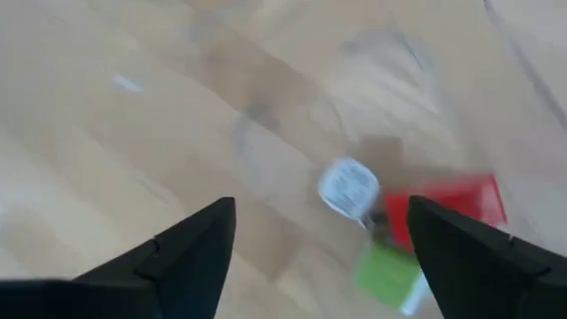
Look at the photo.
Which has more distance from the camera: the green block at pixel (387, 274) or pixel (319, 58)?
pixel (319, 58)

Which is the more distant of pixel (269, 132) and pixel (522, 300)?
pixel (269, 132)

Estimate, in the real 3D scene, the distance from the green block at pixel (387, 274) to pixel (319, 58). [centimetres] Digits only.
14.8

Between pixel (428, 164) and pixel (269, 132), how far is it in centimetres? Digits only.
11.2

